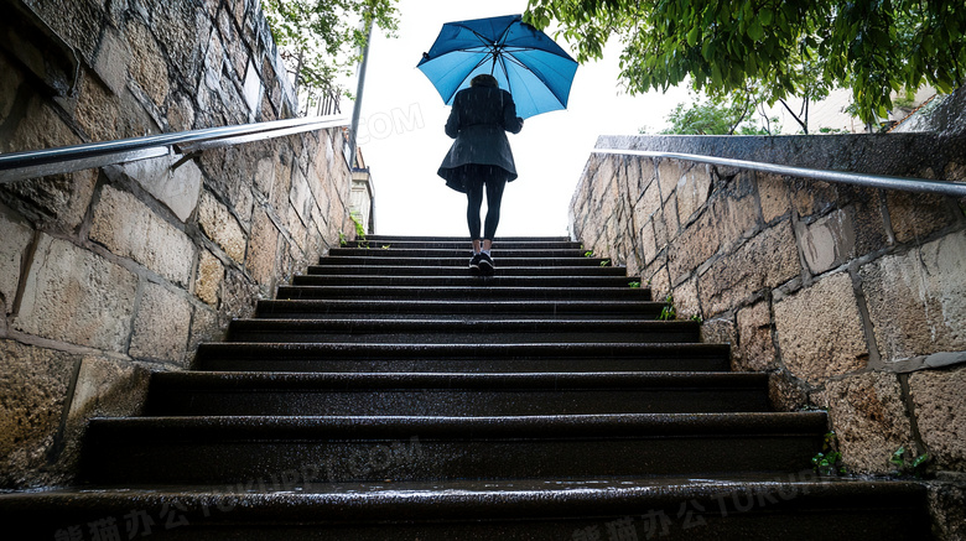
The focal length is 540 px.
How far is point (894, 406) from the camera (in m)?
1.875
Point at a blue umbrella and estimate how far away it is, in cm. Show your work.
Pixel: (502, 61)
Opposite edges: (431, 47), (572, 78)
Size in the image = sqrt((572 - 431)**2 + (78 - 47)**2) = 144 px
Real size ~ 119.7 cm
Distance = focal length * real size / size in the image = 540 * 119.7 / 144 = 448.9 cm
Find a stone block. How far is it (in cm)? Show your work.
Pixel: (102, 399)
Opposite edges: (58, 463), (130, 362)
Size in the image = sqrt((130 - 58)**2 + (463 - 362)**2) = 124 px
Real size ~ 46.9 cm
Distance = focal length * real size / size in the image = 540 * 46.9 / 124 = 204.2 cm
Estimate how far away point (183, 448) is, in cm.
201.2
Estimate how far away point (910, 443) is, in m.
1.826
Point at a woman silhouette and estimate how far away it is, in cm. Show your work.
Pixel: (482, 159)
Opposite edges: (479, 270), (482, 74)
Size in the image = sqrt((482 - 479)**2 + (270 - 74)**2) = 196 px
Real size ~ 141.0 cm
Distance = focal length * real size / size in the image = 540 * 141.0 / 196 = 388.5 cm
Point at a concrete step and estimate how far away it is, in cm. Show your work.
Pixel: (446, 443)
Opposite edges: (87, 450), (818, 443)
Size in the image = sqrt((818 - 87)**2 + (450 - 443)**2) = 731 px
Real size ~ 277.3 cm
Distance = focal length * real size / size in the image = 540 * 277.3 / 731 = 204.8 cm
